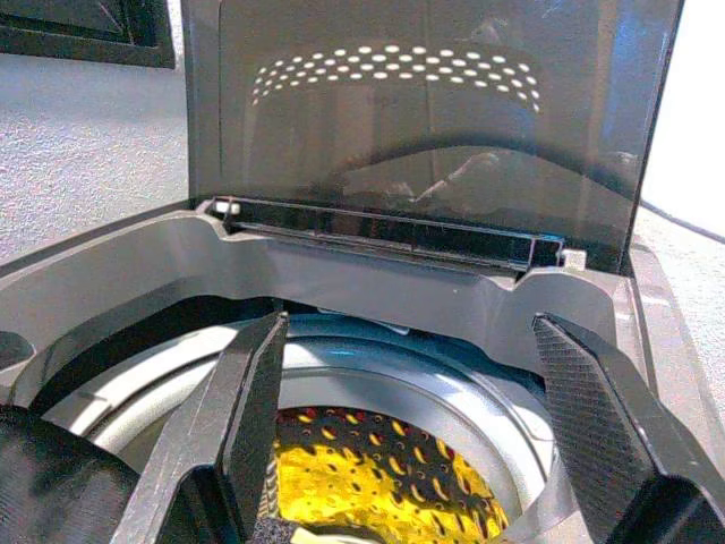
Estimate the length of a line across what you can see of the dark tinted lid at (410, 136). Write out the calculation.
True span: about 40.0 cm
Edges: (190, 136), (649, 136)
Span in pixels = 649 - 190 = 459 px
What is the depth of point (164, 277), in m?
0.432
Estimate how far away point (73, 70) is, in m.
0.491
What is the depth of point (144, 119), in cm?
57.3
